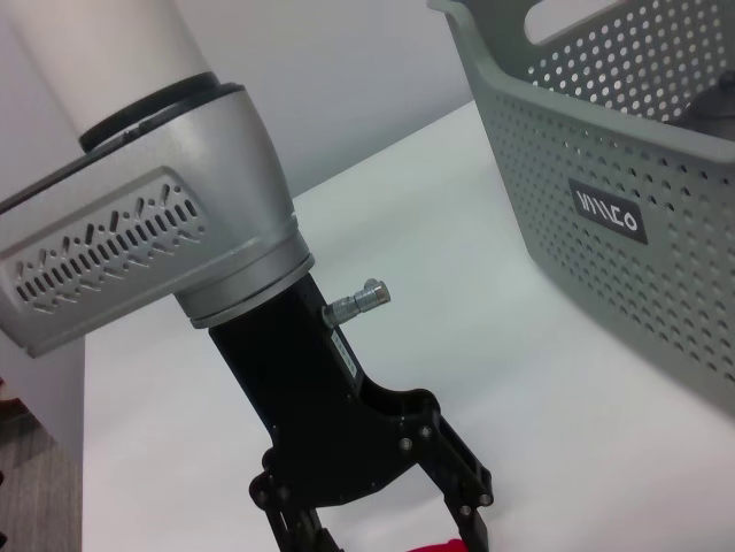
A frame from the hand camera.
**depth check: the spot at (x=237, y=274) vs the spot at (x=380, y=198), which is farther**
The spot at (x=380, y=198)

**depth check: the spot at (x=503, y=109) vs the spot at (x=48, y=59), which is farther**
The spot at (x=503, y=109)

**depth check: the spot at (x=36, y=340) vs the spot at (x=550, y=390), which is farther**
The spot at (x=550, y=390)

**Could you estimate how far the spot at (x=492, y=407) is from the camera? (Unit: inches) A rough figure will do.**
16 in

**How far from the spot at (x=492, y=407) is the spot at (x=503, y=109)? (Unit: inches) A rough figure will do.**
7 in

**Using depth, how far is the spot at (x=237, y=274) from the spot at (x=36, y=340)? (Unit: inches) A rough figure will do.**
3 in

